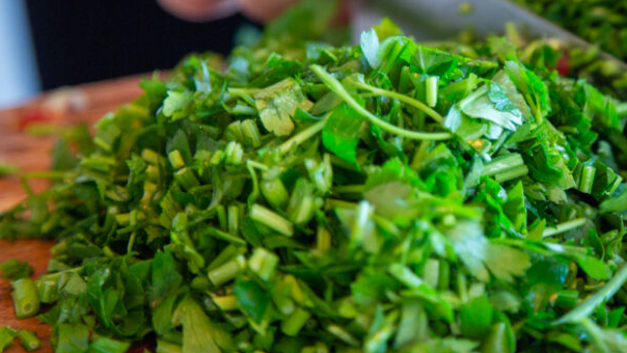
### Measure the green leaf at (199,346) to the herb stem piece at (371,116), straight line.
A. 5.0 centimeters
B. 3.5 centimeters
A

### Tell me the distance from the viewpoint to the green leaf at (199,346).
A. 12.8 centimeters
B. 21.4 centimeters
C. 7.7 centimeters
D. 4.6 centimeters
B

